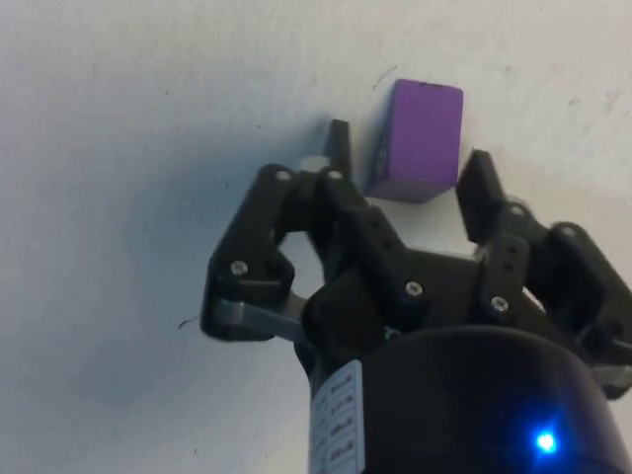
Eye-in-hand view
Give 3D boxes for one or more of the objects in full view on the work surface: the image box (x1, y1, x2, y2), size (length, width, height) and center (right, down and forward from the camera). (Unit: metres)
- purple block: [366, 79, 463, 203], [0.051, 0.030, 0.030], [0.041, -0.034, 0.249] m

